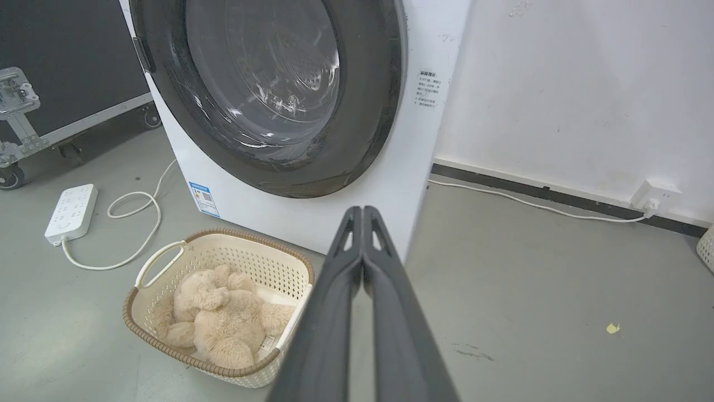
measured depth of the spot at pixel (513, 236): 0.83 m
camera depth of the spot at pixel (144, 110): 1.21 m
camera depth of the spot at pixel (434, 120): 0.40 m
